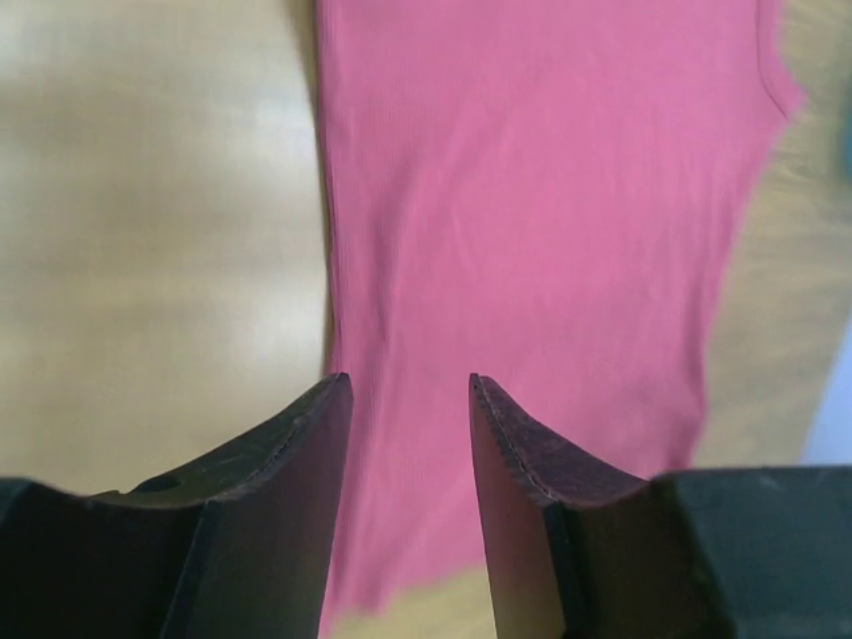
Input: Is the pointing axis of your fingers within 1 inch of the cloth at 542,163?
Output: no
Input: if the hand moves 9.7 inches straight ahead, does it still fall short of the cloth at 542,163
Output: no
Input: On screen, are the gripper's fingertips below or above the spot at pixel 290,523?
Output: above
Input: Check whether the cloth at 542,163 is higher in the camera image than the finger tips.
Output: yes
